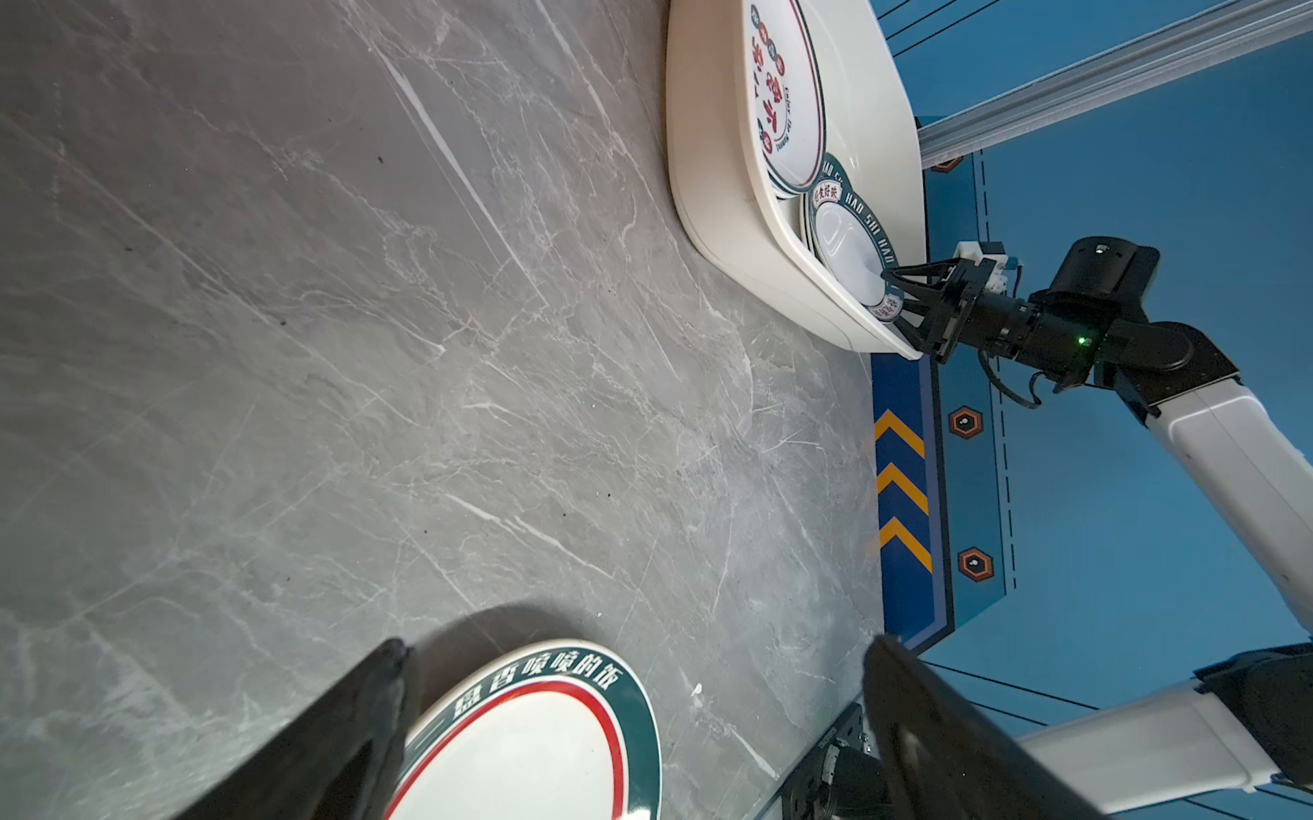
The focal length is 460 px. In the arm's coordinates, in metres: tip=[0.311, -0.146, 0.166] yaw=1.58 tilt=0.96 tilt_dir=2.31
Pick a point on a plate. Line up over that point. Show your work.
Plate: pixel (535, 741)
Where the gripper would land: (374, 560)
Error right in the image ≈ 0.082 m
Error up in the image ≈ -0.099 m
Image right, in the arm's axes = (cos(yaw), sin(yaw)) = (cos(1.58), sin(1.58)) = (-0.009, 1.000)
Image up, in the arm's axes = (-sin(yaw), cos(yaw)) = (-1.000, -0.009)
Move = error right × image right + error up × image up = 0.082 × (-0.009, 1.000) + (-0.099) × (-1.000, -0.009) = (0.098, 0.083) m
Goal = tip + move = (0.311, -0.146) + (0.098, 0.083) = (0.409, -0.063) m
Length of the move = √(0.098² + 0.083²) = 0.128 m
Lined up before moving (within 0.02 m)? 0.128 ≥ 0.02, so no
